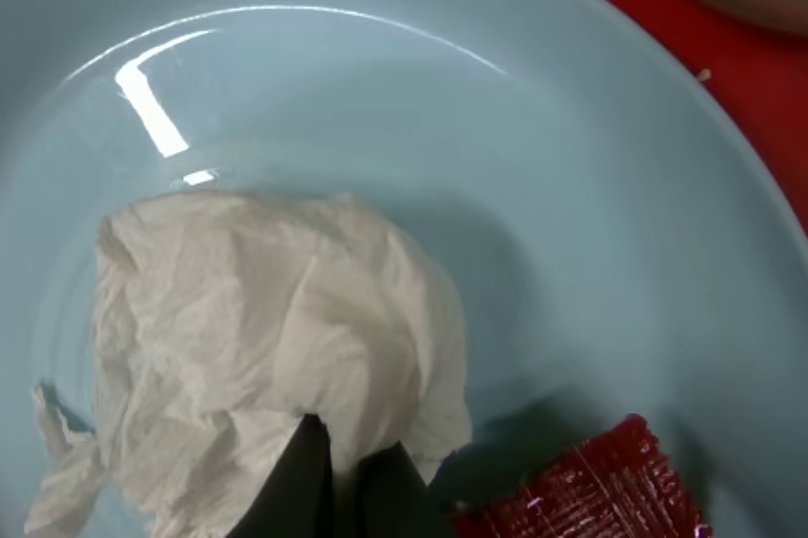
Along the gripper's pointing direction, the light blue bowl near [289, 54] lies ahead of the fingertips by 0.031 m.
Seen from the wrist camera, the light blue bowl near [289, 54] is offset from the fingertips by 0.010 m to the left.
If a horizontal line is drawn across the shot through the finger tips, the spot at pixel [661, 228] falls above it.
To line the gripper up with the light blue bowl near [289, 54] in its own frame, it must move 0.057 m up.
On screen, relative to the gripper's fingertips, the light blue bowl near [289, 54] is higher.
